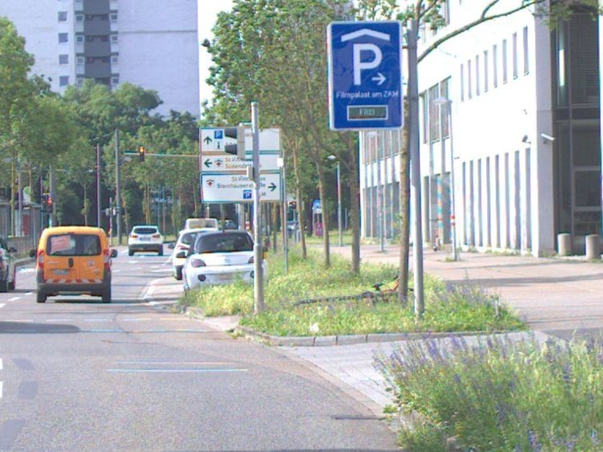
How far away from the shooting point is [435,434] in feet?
62.8

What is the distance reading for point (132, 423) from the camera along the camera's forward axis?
2174cm

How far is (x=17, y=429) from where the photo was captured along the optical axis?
21.0 meters

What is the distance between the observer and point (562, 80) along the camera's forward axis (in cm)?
7697

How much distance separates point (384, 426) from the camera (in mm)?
21496

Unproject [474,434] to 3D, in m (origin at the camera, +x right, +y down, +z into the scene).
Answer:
(1.16, 1.39, 18.41)

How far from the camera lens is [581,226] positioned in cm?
7827

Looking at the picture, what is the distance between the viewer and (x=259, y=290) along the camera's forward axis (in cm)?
4918

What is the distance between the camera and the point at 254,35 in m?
67.2

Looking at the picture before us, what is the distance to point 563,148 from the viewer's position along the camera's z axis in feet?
252

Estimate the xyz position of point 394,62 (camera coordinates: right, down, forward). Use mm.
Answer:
(1291, -2256, 38086)
